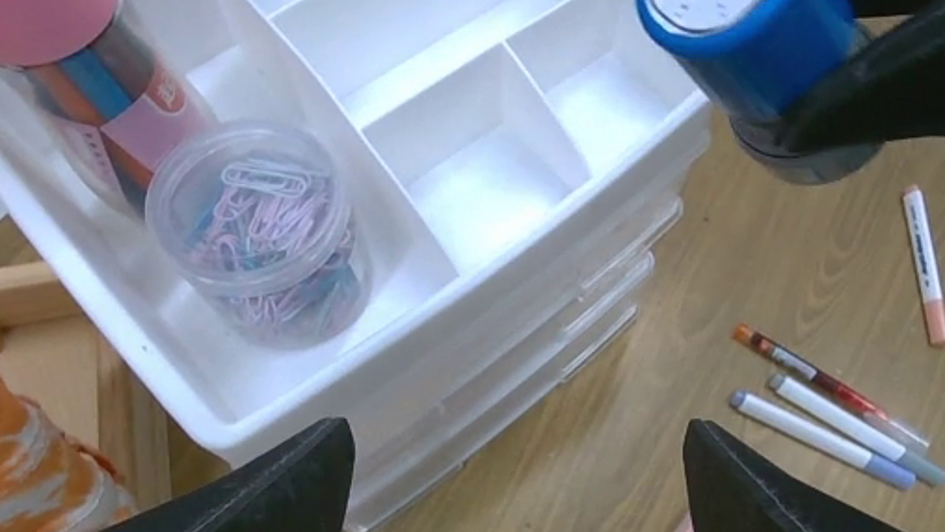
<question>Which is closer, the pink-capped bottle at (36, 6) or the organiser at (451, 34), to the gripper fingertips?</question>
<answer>The pink-capped bottle</answer>
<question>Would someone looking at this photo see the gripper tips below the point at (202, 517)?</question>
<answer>No</answer>
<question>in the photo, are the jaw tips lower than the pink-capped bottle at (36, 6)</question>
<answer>Yes</answer>
